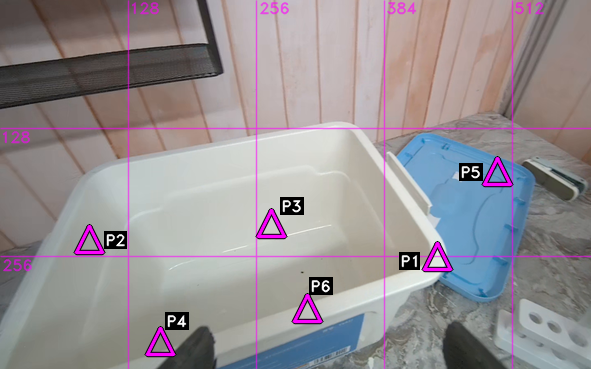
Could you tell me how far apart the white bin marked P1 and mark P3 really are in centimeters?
It's about 26.9 cm.

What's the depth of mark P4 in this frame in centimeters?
Depth: 36.8 cm.

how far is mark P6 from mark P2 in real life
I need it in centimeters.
About 23.6 cm, straight-line.

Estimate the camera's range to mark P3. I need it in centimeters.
Roughly 43.8 cm from the viewpoint.

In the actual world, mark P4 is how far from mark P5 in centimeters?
Roughly 63.5 cm.

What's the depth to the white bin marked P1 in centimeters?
The depth is 21.6 cm.

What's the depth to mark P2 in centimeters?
Mark P2 sits about 30.2 cm away.

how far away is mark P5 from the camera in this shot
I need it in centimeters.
The depth is 52.5 cm.

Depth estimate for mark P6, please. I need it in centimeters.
Depth: 20.1 cm.

